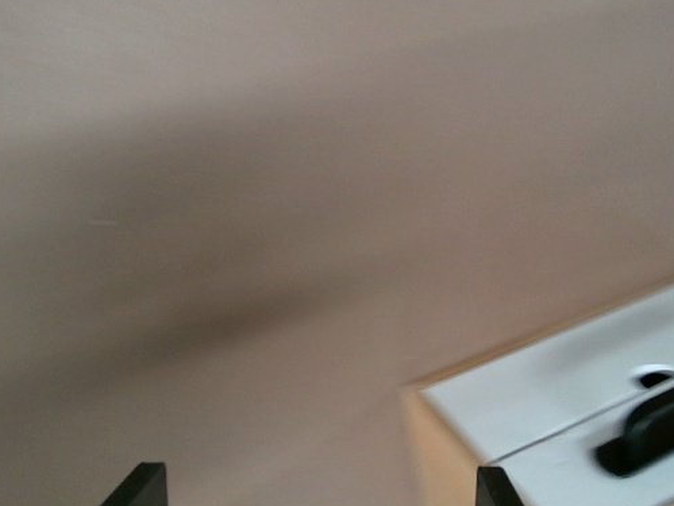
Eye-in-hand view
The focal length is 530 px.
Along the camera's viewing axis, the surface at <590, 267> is 48.0 cm out.
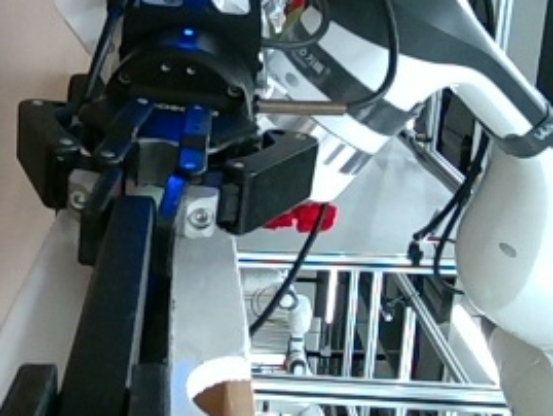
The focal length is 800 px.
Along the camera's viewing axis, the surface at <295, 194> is 35.6 cm out.
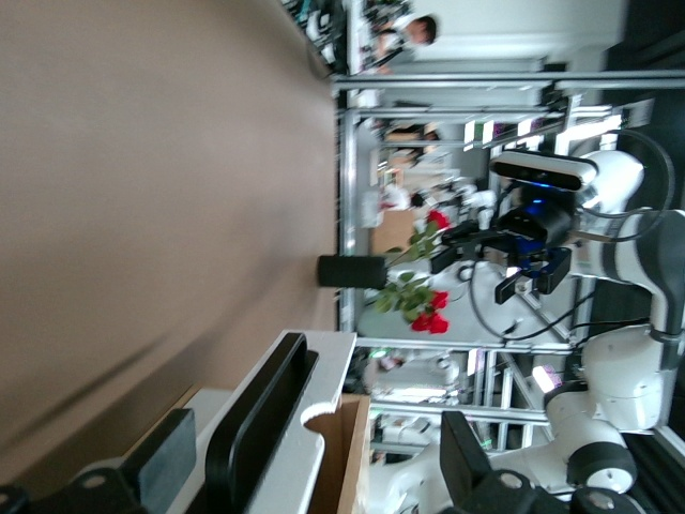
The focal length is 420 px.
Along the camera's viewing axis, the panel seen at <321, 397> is 30.9 cm out.
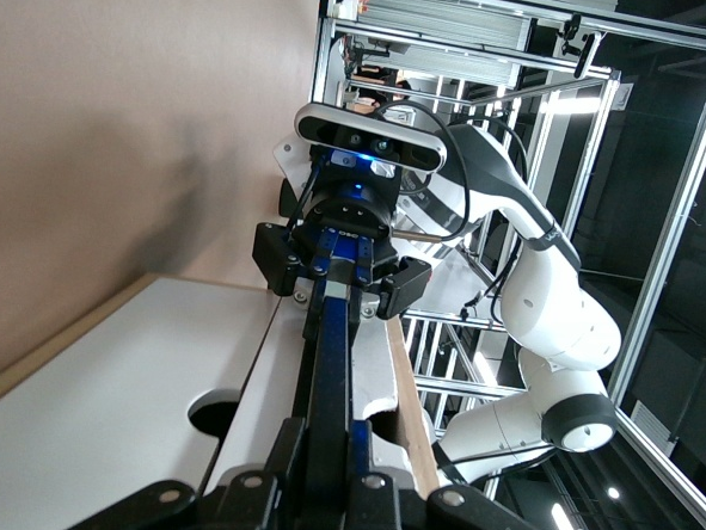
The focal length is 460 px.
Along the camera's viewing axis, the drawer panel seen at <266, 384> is 23.2 cm out.
